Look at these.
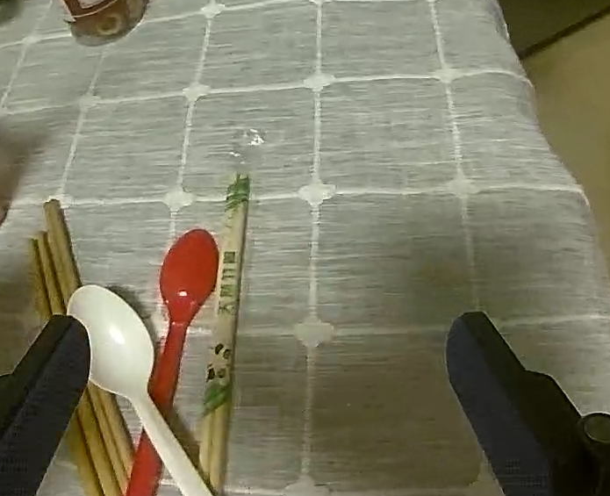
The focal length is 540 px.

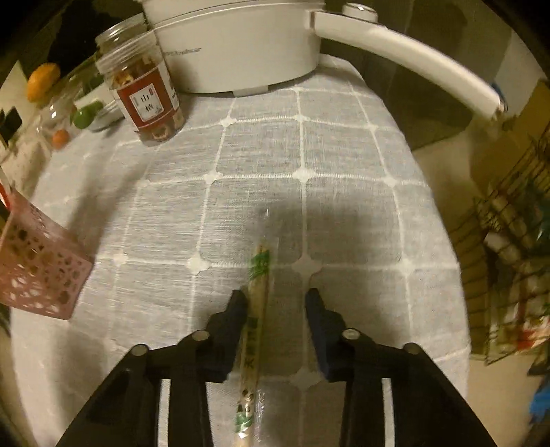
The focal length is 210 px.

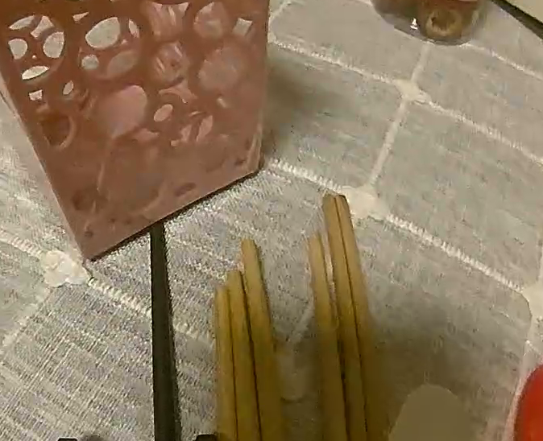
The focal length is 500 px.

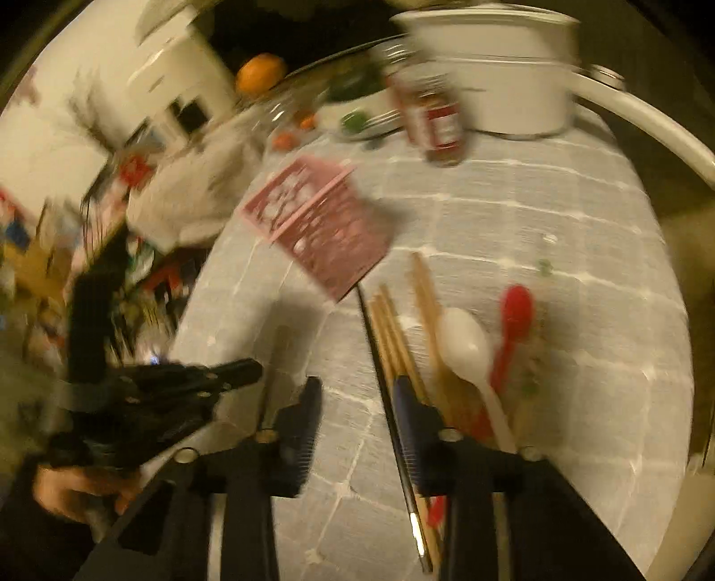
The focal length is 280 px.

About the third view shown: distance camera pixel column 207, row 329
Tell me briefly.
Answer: The depth of pixel column 207, row 329 is 0.139 meters.
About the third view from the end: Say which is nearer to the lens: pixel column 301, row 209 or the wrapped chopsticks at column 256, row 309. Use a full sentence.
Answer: Comparing pixel column 301, row 209 and the wrapped chopsticks at column 256, row 309, the smaller distance from the camera belongs to the wrapped chopsticks at column 256, row 309.
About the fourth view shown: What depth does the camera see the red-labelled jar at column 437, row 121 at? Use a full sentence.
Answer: In camera coordinates, the red-labelled jar at column 437, row 121 has a depth of 0.220 meters.
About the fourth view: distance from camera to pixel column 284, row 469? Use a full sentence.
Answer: Looking through the camera, pixel column 284, row 469 is about 0.069 meters away.
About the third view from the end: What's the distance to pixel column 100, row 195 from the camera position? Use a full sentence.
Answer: Relative to the camera, pixel column 100, row 195 sits at a depth of 0.160 meters.
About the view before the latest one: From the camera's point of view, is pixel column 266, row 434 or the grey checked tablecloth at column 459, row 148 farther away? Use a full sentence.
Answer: Between the grey checked tablecloth at column 459, row 148 and pixel column 266, row 434, the more distant from the lens is the grey checked tablecloth at column 459, row 148.
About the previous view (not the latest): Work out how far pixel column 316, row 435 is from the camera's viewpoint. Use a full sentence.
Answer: Relative to the camera, pixel column 316, row 435 sits at a depth of 0.125 meters.
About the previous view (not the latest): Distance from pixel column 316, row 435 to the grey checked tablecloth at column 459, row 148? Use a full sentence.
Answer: As the crow flies, the grey checked tablecloth at column 459, row 148 to pixel column 316, row 435 is 0.132 meters.
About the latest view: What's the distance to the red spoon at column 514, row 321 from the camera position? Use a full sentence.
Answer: From the lens, the red spoon at column 514, row 321 is about 0.181 meters away.
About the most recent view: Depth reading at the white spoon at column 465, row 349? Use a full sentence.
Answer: The camera's distance to the white spoon at column 465, row 349 comes out to 0.180 meters.
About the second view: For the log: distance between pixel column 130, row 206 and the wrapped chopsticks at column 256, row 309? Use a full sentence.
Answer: The distance of pixel column 130, row 206 from the wrapped chopsticks at column 256, row 309 is about 0.140 meters.
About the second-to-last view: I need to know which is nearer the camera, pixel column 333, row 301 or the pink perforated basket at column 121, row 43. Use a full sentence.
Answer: Comparing pixel column 333, row 301 and the pink perforated basket at column 121, row 43, the smaller distance from the camera belongs to the pink perforated basket at column 121, row 43.
